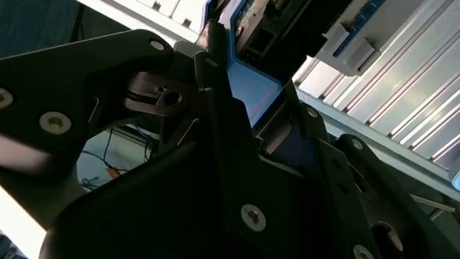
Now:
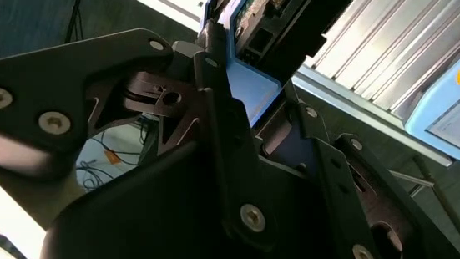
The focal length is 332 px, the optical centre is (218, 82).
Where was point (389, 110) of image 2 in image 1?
[431, 158]
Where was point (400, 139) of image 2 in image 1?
[442, 189]
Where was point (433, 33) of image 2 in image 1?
out of view
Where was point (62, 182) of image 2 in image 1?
on the gripper
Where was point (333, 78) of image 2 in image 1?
[367, 123]
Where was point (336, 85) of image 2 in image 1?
[371, 131]
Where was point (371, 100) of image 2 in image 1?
[410, 147]
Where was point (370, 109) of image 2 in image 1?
[408, 157]
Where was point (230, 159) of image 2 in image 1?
on the gripper
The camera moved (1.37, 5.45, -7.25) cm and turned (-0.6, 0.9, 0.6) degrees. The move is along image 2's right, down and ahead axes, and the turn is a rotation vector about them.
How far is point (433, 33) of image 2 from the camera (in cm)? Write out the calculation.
In image 1: out of view, so can't triangulate
Depth ~ 47.7 cm
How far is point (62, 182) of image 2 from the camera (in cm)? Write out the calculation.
In image 1: it moves with the camera, so can't triangulate
Depth ~ 7.2 cm
